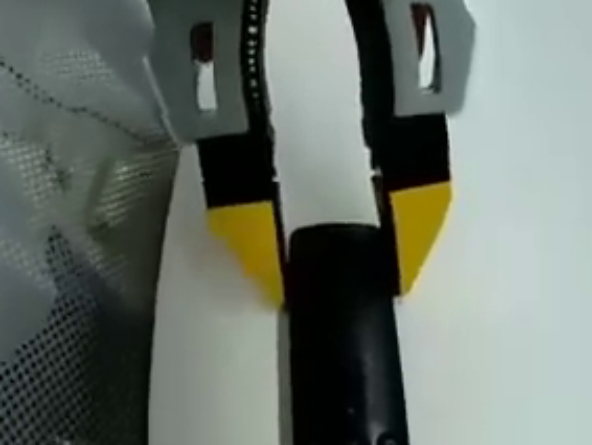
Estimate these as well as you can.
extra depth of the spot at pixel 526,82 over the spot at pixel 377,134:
4.6 inches
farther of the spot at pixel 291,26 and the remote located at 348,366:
the spot at pixel 291,26
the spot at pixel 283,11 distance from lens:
12.4 inches
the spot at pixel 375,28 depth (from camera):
4.8 inches
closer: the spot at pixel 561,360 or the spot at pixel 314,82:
the spot at pixel 561,360
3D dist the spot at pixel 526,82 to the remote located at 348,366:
8.7 inches
